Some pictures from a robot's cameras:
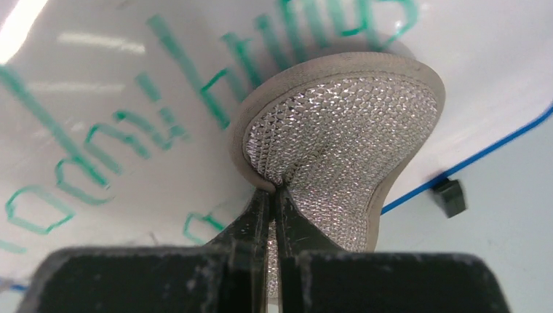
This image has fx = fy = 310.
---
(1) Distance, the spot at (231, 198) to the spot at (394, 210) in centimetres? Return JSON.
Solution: {"estimate_cm": 11.8}
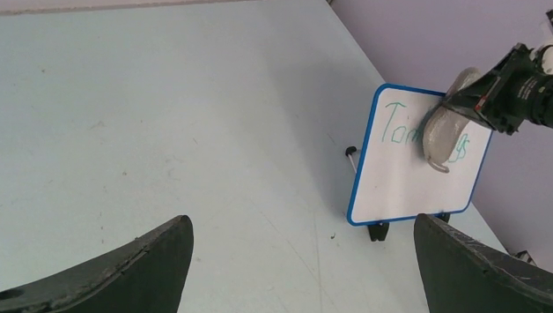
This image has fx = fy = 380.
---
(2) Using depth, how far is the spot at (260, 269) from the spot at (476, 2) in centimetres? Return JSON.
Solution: {"estimate_cm": 61.5}
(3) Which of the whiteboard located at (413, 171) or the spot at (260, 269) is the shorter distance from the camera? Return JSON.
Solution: {"estimate": "spot at (260, 269)"}
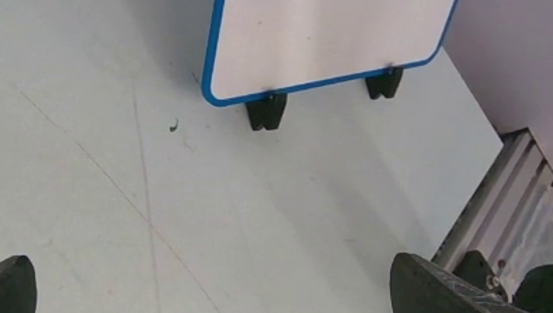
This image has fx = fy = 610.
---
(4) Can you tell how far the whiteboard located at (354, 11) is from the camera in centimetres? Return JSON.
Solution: {"estimate_cm": 50.5}
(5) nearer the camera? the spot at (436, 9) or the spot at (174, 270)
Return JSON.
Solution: {"estimate": "spot at (174, 270)"}
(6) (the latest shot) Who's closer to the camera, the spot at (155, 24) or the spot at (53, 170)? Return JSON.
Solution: {"estimate": "spot at (53, 170)"}
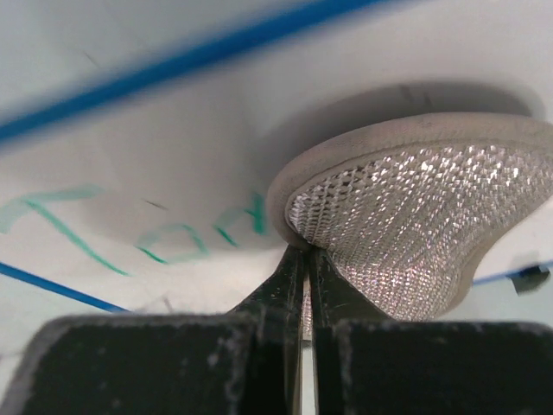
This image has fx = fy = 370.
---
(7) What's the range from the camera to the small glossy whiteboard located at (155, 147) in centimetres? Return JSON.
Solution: {"estimate_cm": 9.8}
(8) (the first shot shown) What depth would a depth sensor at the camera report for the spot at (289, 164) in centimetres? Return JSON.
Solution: {"estimate_cm": 12.6}
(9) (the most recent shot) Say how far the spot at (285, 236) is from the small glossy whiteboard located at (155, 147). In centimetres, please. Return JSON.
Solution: {"estimate_cm": 5.4}
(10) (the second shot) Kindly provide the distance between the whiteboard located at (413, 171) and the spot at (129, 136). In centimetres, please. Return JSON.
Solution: {"estimate_cm": 41.0}
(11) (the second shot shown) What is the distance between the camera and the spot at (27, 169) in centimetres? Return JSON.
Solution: {"estimate_cm": 42.3}
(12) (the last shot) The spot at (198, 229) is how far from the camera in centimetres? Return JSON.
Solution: {"estimate_cm": 13.5}
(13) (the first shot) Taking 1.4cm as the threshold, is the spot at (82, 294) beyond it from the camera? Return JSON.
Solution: {"estimate": true}
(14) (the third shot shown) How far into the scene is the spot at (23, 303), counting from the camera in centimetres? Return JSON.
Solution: {"estimate_cm": 13.2}
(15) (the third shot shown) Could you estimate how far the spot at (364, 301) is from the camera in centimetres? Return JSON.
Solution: {"estimate_cm": 52.0}
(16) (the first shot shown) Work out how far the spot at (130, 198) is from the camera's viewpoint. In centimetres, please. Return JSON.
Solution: {"estimate_cm": 16.3}
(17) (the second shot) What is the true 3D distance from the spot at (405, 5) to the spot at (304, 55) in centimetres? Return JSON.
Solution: {"estimate_cm": 25.1}
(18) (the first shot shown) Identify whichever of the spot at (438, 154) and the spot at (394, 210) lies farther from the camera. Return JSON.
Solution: {"estimate": "spot at (394, 210)"}
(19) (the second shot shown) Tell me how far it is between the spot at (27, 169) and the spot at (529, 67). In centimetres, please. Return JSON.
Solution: {"estimate_cm": 58.5}
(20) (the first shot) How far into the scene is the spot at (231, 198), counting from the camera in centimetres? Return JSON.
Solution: {"estimate_cm": 17.9}
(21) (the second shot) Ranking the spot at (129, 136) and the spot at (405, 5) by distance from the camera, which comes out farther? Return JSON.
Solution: {"estimate": "spot at (405, 5)"}
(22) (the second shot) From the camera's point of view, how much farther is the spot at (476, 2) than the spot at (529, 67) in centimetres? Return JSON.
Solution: {"estimate_cm": 24.1}
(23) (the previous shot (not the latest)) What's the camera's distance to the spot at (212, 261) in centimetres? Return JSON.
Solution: {"estimate_cm": 43.4}
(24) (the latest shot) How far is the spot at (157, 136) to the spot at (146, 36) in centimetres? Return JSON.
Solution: {"estimate_cm": 18.9}
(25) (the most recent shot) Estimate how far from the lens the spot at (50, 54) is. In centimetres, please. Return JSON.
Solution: {"estimate_cm": 26.3}
